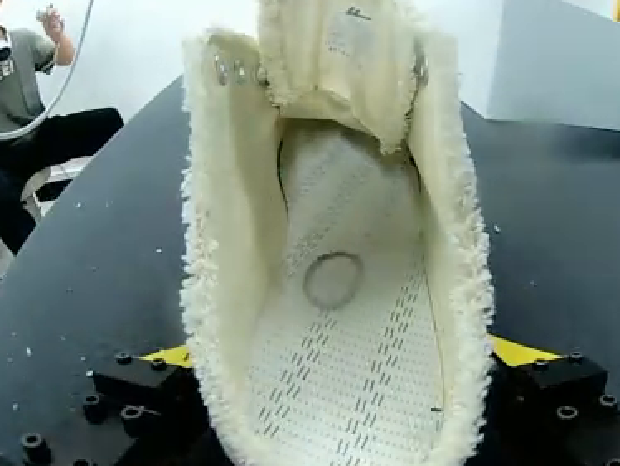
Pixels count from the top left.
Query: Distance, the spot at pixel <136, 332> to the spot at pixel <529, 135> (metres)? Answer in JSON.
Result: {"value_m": 0.34}
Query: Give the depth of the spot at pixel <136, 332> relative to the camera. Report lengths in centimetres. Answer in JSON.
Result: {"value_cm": 13}
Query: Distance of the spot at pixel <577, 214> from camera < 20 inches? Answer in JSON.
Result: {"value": true}
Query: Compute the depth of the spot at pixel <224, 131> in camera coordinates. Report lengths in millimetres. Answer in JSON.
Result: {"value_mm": 110}
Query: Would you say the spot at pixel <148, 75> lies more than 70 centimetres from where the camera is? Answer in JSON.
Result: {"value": true}
